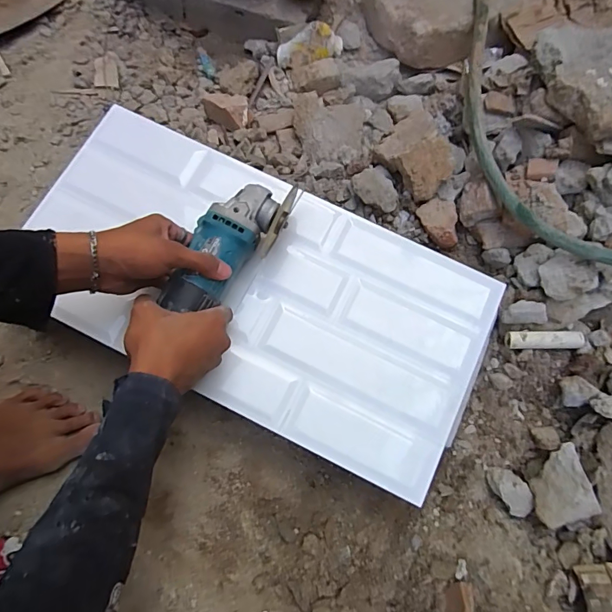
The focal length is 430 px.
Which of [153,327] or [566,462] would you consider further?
[566,462]

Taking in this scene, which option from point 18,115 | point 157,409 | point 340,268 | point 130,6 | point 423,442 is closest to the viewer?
point 157,409

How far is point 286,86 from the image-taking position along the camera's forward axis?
0.742 meters

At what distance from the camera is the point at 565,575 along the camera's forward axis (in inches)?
19.41

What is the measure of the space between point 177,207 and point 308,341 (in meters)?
0.256

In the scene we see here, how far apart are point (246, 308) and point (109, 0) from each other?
2.169 ft

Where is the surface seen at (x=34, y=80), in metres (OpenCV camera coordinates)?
(-0.447, -0.371, 0.702)

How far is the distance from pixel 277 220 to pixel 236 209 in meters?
0.053

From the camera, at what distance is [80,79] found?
0.711 metres

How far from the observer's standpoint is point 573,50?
586 millimetres

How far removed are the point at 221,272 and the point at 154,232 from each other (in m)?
0.080

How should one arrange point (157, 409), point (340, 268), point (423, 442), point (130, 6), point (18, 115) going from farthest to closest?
point (130, 6)
point (18, 115)
point (340, 268)
point (423, 442)
point (157, 409)

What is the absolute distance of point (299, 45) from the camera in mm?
728

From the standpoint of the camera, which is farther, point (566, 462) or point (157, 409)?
point (566, 462)

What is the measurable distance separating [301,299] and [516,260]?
0.971 ft

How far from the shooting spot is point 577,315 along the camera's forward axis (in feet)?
1.791

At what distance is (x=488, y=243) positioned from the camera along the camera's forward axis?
1.942ft

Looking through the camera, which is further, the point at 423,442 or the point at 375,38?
the point at 375,38

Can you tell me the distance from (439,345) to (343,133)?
0.358 metres

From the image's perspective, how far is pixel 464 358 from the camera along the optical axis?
0.534 meters

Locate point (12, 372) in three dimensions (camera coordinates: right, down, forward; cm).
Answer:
(-39.4, 8.9, 56.8)

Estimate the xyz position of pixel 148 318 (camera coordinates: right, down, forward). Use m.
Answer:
(-0.155, 0.012, 0.418)

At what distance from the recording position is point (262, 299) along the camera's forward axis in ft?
1.802
